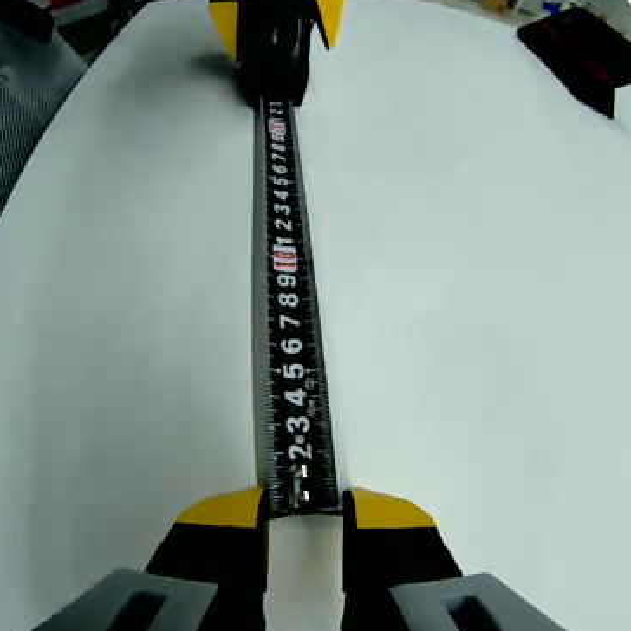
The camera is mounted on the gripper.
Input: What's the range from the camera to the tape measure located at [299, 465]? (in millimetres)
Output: 119 mm
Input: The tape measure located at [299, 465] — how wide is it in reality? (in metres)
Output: 0.025 m
